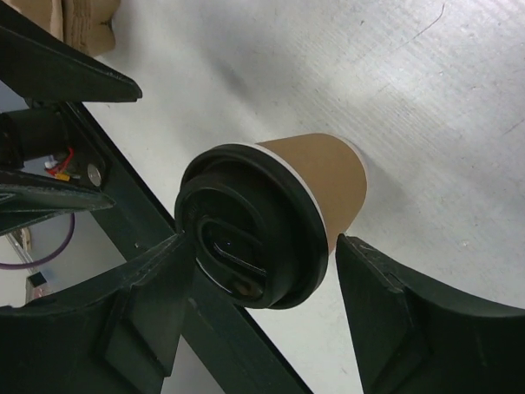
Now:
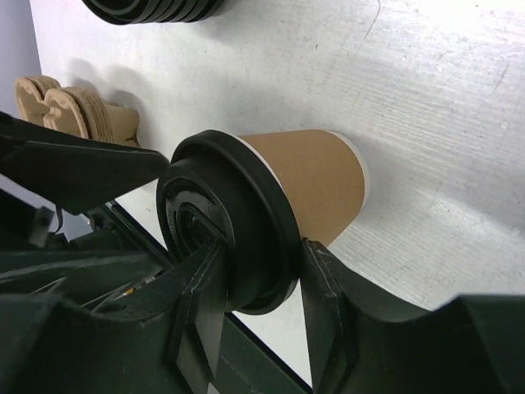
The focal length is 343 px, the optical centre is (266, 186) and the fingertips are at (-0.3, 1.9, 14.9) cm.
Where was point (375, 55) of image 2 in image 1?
[416, 58]
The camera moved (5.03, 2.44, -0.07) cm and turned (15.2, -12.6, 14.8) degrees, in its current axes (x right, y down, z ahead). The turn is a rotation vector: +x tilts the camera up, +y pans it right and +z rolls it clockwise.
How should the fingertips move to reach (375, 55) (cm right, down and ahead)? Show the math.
Same point in image 1: (416, 58)
Lens distortion: small
Corrected for the turn = (416, 58) rotated by (-15.2, 12.6, -14.8) degrees = (470, 101)
Shift in x = 470 − 375 = 95 px
Pixels from centre = 470 − 266 = 204 px
Depth = (focal length × move right − pixels from centre × move ahead) / shift = (343 × 5.03 − 204 × (-0.07)) / 95 = (1725.29 − (-14.28)) / 95 = 1739.57 / 95 = 18.3 cm
Right of the camera = (x − centre x) × depth / focal length = (375 − 266) × 18.3 / 343 = 5.8 cm
Down from the camera = (y − centre y) × depth / focal length = (55 − 186) × 18.3 / 343 = -7.0 cm
Offset = (right, down, depth) − fingertips = (5.8, -7.0, 18.3) − (-0.3, 1.9, 14.9) = (6.1, -8.9, 3.4) cm
Between the fingers? no
